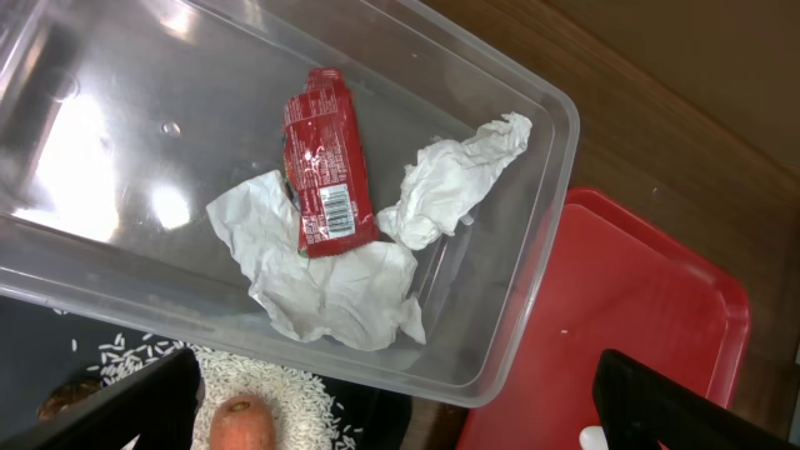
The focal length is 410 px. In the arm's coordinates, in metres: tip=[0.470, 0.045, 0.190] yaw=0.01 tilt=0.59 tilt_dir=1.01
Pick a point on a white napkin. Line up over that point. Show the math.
White napkin: at (334, 295)
Going straight down, the gripper lands at: (307, 290)
Gap right in the picture ~ 0.019 m
Gap up in the picture ~ -0.005 m
Picture right, in the arm's axes = (cos(yaw), sin(yaw)) = (cos(0.01), sin(0.01)) = (1.000, 0.010)
Picture up, in the arm's axes = (-sin(yaw), cos(yaw)) = (-0.010, 1.000)
Move = gap right * picture right + gap up * picture up = 0.019 * (1.000, 0.010) + (-0.005) * (-0.010, 1.000) = (0.019, -0.005) m
Goal = tip + move = (0.470, 0.045) + (0.019, -0.005) = (0.489, 0.040) m
Distance to move = sqrt(0.019**2 + (-0.005)**2) = 0.01965 m
Lined up to begin with (within 0.02 m)? 0.01965 < 0.02, so yes
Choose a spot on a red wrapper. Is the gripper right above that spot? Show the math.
Red wrapper: at (323, 156)
Going straight down, the gripper lands at: (307, 290)
Gap right in the picture ~ 0.009 m
Gap up in the picture ~ 0.081 m
Picture right, in the arm's axes = (cos(yaw), sin(yaw)) = (cos(0.01), sin(0.01)) = (1.000, 0.010)
Picture up, in the arm's axes = (-sin(yaw), cos(yaw)) = (-0.010, 1.000)
Move = gap right * picture right + gap up * picture up = 0.009 * (1.000, 0.010) + 0.081 * (-0.010, 1.000) = (0.008, 0.081) m
Goal = tip + move = (0.470, 0.045) + (0.008, 0.081) = (0.478, 0.126) m
Distance to move = sqrt(0.008**2 + 0.081**2) = 0.081 m
Lined up (within 0.02 m)? 0.081 >= 0.02, so no
